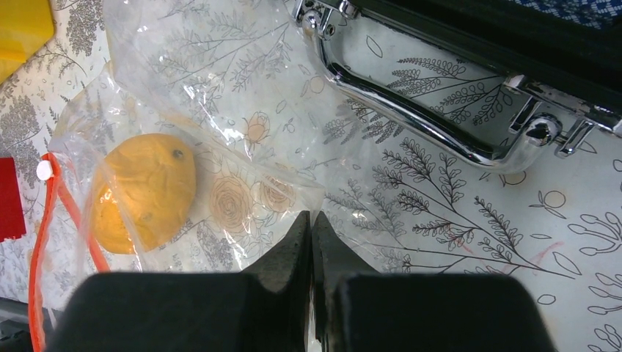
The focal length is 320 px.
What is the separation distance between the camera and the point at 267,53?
182 mm

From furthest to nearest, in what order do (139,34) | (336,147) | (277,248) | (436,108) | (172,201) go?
1. (139,34)
2. (172,201)
3. (336,147)
4. (436,108)
5. (277,248)

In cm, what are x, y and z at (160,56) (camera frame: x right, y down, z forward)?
(-11.2, -8.9, 22.9)

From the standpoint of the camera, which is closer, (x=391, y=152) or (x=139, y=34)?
(x=391, y=152)

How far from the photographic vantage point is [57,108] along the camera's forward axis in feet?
1.038

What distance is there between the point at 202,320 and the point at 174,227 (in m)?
0.191

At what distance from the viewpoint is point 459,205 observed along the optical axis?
141 millimetres

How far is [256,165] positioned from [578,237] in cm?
16.0

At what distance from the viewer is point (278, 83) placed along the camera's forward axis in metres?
0.181

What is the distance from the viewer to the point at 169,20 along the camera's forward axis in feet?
0.723

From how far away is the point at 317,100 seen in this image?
170mm

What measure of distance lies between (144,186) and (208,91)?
7.3 centimetres

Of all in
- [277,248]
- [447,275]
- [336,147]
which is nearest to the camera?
[447,275]

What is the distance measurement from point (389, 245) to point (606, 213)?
8.5 centimetres

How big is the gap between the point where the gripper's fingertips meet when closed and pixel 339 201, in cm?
2.7

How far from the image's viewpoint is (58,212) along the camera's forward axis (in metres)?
0.341

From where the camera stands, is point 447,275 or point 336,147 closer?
point 447,275

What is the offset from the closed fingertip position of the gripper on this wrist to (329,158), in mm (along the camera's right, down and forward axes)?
(9, -29, 21)

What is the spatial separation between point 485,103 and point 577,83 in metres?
0.045

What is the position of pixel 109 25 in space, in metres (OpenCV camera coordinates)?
(-0.165, -0.125, 0.254)

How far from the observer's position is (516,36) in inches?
3.53

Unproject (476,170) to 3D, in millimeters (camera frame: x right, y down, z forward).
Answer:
(70, -4, 136)

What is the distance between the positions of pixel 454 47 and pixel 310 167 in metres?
0.094

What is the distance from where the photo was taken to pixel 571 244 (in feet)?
0.400

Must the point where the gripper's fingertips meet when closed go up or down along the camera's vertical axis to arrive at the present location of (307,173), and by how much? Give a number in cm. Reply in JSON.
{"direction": "up", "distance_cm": 2.2}

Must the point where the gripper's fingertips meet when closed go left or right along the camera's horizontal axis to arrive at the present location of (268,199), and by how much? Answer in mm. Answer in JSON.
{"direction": "left", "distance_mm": 27}

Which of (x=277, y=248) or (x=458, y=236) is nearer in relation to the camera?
(x=277, y=248)
